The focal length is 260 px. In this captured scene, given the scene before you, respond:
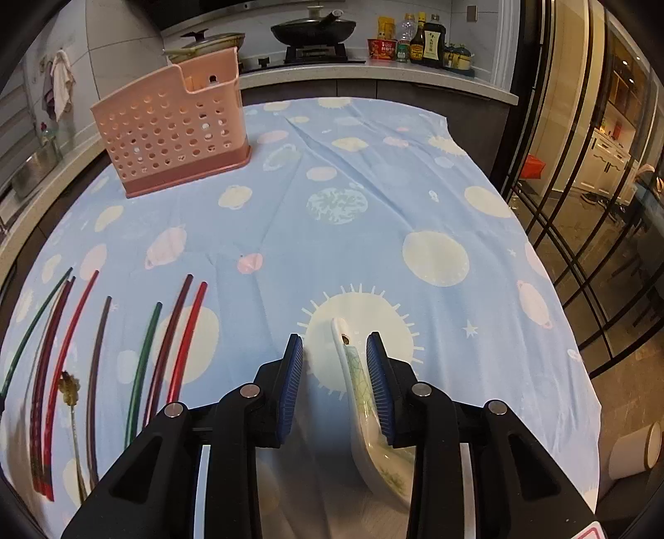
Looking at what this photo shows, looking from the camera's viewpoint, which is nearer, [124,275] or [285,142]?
[124,275]

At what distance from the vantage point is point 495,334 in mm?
137

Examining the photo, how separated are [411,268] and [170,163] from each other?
283mm

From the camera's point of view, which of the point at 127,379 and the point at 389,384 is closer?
the point at 389,384

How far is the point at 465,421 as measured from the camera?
0.067m

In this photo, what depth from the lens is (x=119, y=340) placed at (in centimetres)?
13.4

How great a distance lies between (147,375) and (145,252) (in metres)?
0.118

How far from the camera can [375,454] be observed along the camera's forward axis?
0.098m

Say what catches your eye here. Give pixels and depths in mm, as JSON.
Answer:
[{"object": "ceramic spoon", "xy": [361, 385], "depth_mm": 123}]

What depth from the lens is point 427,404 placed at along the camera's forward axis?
6.9 centimetres

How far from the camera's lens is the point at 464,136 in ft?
2.394

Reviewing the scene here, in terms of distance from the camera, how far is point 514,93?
0.575 m

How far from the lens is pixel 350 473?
3.78 inches

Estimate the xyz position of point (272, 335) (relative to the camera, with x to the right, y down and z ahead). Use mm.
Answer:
(-35, 32, 141)

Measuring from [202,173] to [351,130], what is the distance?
8.33 inches

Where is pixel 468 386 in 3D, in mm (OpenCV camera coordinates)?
(74, 59, 119)

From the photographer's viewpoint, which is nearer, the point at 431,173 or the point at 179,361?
the point at 179,361

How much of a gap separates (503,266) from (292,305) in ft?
0.526
